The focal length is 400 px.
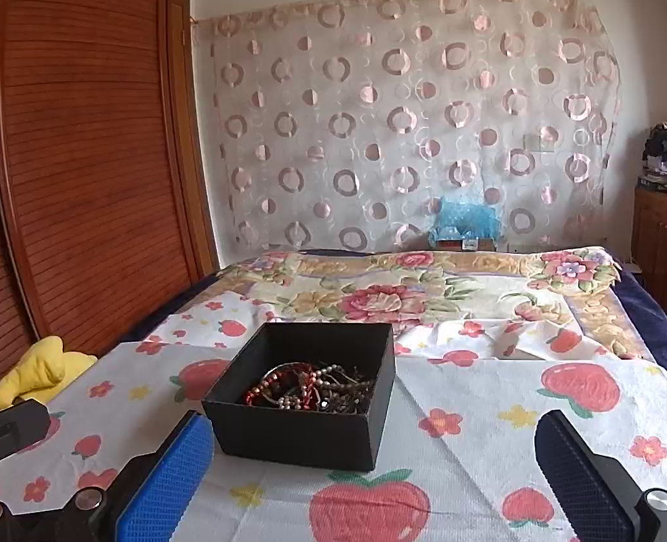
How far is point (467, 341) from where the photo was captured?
901 millimetres

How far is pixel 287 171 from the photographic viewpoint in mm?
2223

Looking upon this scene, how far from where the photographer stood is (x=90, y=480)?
26.5 cm

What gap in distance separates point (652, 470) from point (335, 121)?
2108 millimetres

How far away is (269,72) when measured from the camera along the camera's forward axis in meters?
2.052

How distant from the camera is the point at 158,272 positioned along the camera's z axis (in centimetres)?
126.6

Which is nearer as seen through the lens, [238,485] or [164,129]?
[238,485]

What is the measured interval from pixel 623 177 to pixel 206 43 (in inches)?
99.14

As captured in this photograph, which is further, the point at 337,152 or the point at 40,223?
the point at 337,152

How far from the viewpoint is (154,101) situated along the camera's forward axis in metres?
1.202

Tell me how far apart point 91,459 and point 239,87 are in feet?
7.337

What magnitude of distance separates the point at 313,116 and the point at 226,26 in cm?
83.1

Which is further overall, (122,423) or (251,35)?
(251,35)

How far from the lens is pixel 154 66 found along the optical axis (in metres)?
1.168

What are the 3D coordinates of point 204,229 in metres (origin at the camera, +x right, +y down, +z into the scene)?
(-0.800, -0.263, 2.376)

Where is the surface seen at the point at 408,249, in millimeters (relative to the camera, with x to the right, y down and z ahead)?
(414, -121, 2197)

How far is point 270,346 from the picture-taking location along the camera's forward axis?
38.2cm
